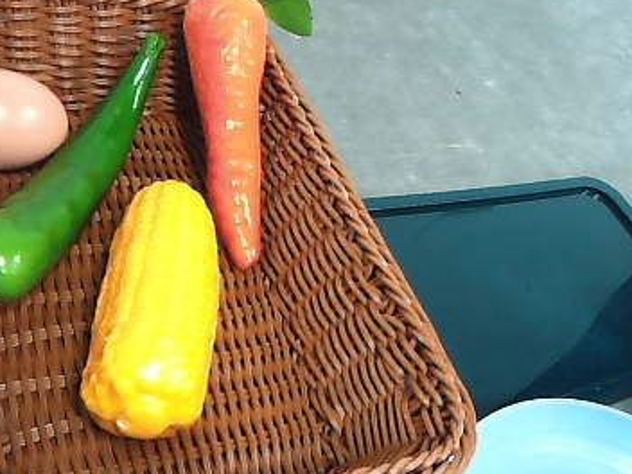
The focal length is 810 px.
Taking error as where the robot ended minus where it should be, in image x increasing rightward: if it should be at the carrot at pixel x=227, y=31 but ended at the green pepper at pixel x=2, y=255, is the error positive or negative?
negative
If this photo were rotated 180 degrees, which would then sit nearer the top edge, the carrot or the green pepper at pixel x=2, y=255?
the green pepper
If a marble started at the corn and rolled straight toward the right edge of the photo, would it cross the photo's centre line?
yes
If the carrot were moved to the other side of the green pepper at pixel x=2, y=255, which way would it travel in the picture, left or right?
left
